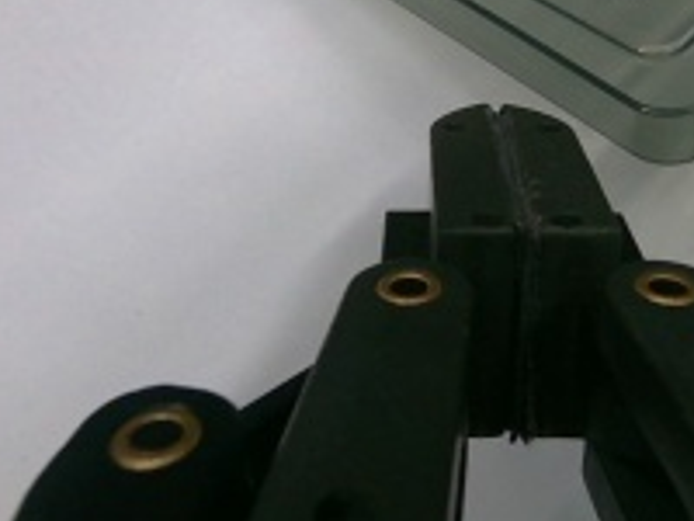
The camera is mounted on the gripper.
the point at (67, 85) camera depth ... 15.2 centimeters.
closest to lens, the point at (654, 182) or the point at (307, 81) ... The point at (654, 182).
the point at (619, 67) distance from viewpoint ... 10.5 centimeters.
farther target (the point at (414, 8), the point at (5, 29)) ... The point at (5, 29).
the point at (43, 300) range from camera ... 13.5 centimeters.
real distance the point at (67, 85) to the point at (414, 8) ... 6.9 centimeters.
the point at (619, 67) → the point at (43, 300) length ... 10.1 centimeters.
